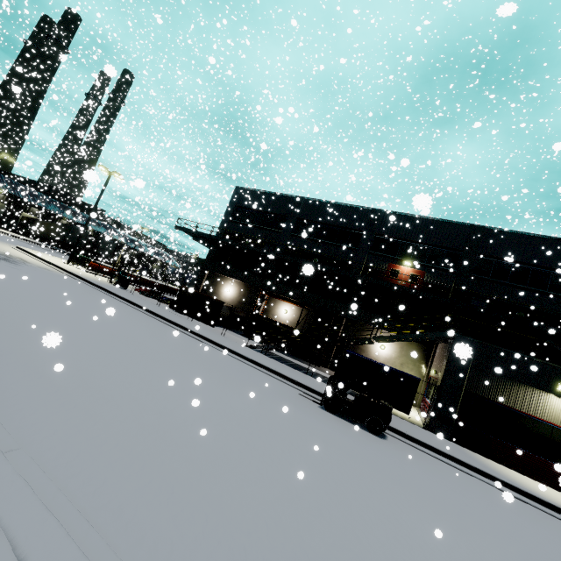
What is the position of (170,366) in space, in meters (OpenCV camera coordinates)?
(-3.66, 2.87, 9.33)

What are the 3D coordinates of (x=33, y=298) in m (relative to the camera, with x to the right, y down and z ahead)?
(-9.97, 0.73, 11.34)

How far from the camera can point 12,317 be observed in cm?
834

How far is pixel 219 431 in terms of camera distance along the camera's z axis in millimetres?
6191

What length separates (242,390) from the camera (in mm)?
9711

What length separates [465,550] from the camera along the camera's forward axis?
526 centimetres

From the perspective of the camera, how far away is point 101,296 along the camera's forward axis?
1775 cm

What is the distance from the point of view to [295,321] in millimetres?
26188

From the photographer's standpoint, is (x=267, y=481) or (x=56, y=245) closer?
(x=267, y=481)

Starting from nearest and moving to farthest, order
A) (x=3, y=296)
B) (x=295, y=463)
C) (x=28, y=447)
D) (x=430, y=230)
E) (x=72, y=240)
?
(x=28, y=447) < (x=295, y=463) < (x=3, y=296) < (x=430, y=230) < (x=72, y=240)

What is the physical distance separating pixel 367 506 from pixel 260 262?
2487 centimetres

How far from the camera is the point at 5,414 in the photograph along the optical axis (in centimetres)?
425

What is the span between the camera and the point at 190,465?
4.68m

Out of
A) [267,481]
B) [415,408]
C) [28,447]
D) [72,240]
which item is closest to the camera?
[28,447]

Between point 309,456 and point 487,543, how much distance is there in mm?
3892

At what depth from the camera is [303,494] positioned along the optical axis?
5.05 m

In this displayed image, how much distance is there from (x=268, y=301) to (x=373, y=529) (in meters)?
23.2

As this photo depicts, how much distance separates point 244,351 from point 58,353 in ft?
32.2

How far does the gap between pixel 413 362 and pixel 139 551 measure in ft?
73.8

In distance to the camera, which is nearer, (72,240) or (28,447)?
(28,447)

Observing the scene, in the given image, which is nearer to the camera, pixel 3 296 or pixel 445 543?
pixel 445 543

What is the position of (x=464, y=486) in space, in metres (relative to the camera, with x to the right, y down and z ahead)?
(5.66, 6.33, 8.64)

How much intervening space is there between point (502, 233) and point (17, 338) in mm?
28492
